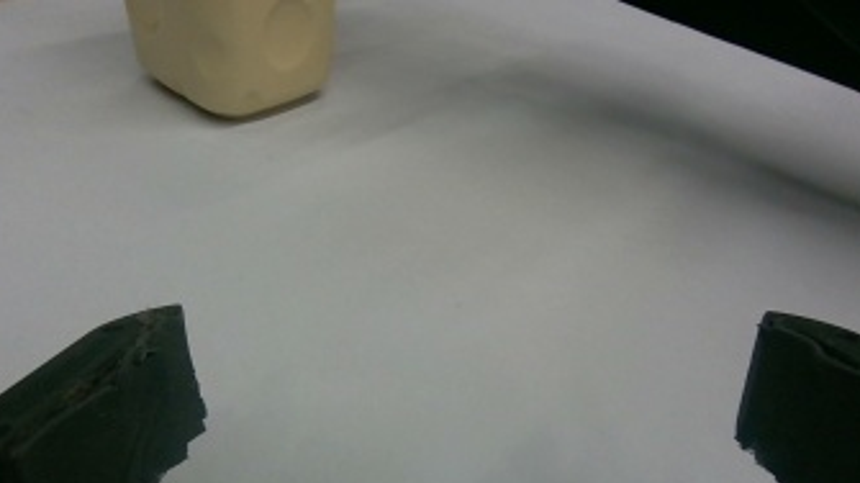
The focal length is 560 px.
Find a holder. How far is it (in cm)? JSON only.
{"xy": [232, 50], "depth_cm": 25.3}
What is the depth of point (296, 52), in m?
0.278
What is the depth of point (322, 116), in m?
0.302
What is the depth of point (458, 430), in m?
0.177
